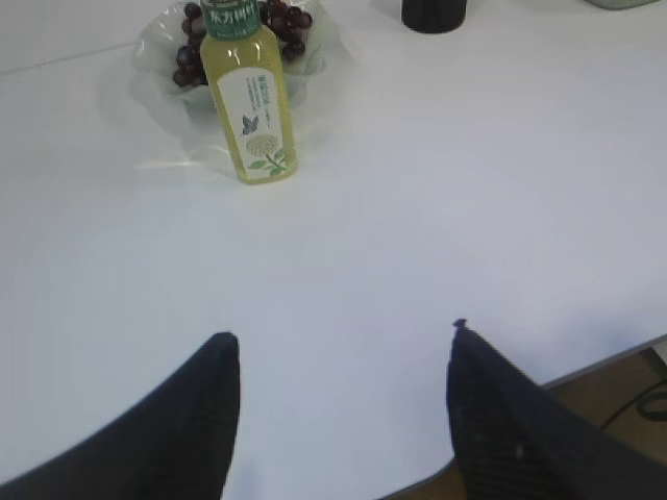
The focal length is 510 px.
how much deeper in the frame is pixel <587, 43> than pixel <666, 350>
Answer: About 0.232 metres.
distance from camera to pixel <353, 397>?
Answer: About 0.357 metres.
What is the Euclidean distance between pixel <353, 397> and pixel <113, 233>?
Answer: About 0.263 metres.
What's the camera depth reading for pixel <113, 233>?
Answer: About 0.464 metres.
